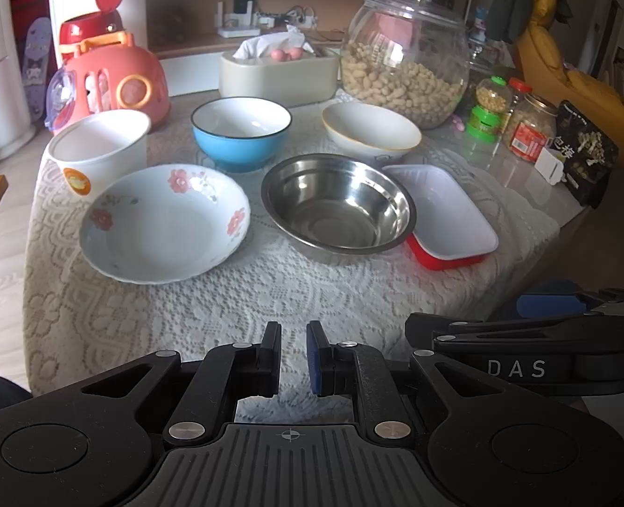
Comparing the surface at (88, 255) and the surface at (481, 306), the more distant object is the surface at (481, 306).
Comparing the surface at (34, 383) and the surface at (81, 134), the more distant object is the surface at (81, 134).
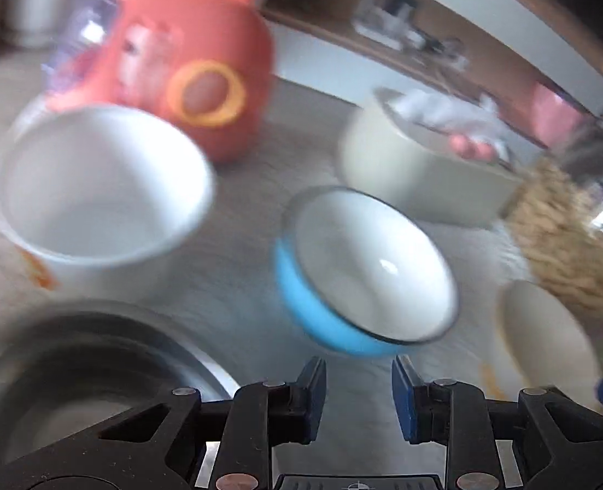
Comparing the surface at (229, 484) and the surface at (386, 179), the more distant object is the surface at (386, 179).
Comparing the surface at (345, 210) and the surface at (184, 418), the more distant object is the surface at (345, 210).
